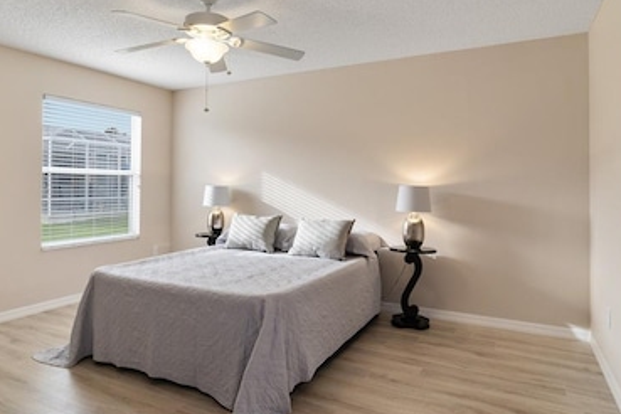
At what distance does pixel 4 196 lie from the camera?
3713mm

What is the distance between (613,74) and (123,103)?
4.61m

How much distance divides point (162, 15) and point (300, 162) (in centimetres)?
208

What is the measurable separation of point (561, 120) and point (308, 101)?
2356mm

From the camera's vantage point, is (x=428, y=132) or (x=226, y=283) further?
(x=428, y=132)

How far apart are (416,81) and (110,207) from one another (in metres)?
3.71

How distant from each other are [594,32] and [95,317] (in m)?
4.17

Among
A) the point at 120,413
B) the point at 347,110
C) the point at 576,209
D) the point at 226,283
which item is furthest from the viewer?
the point at 347,110

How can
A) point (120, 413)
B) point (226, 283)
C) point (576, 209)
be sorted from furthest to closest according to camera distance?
point (576, 209) → point (226, 283) → point (120, 413)

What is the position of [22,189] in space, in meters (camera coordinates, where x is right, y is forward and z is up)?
(-2.74, 3.86, 0.17)

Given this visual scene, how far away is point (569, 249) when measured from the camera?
3.54 metres

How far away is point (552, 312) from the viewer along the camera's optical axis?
3.62 metres

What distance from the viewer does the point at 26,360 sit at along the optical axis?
2.88 metres

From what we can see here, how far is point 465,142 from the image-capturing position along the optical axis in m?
3.86

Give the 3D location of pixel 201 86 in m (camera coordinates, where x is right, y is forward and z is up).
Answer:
(-1.38, 5.12, 1.51)

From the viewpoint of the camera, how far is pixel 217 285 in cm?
268

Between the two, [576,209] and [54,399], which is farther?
[576,209]

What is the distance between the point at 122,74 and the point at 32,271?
90.5 inches

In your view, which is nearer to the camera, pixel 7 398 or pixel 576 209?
pixel 7 398

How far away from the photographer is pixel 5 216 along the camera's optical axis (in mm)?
3734

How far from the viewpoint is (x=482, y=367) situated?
2.96m

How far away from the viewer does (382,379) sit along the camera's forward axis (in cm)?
277

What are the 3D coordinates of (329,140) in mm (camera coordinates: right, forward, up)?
(186, 4438, 716)
